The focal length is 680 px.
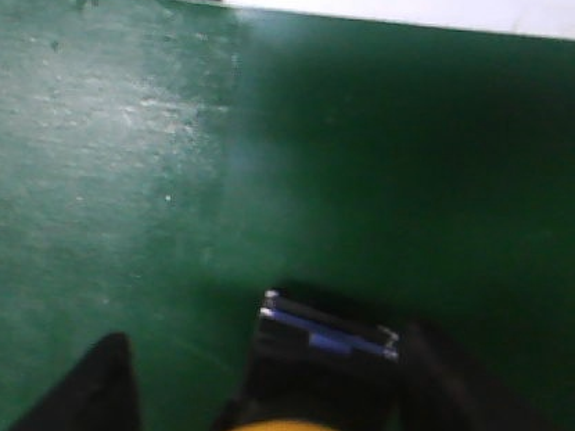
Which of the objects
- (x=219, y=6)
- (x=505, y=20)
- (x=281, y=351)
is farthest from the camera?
(x=505, y=20)

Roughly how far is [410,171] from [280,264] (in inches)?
1.43

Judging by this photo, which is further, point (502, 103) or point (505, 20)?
point (505, 20)

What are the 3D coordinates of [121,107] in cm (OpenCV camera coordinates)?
(-3.8, -2.5, 15.5)

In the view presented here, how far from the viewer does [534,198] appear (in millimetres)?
152

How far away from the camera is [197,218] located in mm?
157

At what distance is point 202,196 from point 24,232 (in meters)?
0.044

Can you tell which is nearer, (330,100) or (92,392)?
(92,392)

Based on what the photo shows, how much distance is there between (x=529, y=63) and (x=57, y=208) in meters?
0.111

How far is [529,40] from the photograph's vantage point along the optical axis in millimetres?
148

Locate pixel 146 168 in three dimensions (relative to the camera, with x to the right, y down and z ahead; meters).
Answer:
(-0.033, -0.011, 0.157)

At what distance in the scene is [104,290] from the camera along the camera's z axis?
0.528 feet

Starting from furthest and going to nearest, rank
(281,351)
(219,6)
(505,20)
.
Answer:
(505,20)
(219,6)
(281,351)

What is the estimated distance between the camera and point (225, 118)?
0.154 m

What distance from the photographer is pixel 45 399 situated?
0.090 metres

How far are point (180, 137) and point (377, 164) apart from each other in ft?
0.148

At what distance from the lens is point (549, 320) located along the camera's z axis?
156 millimetres

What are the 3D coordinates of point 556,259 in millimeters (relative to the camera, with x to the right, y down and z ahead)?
(59, 10, 154)

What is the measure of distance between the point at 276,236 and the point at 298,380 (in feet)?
0.131

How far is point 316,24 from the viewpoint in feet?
0.491

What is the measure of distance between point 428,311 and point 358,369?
3.7 centimetres

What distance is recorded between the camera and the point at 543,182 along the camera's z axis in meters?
0.152
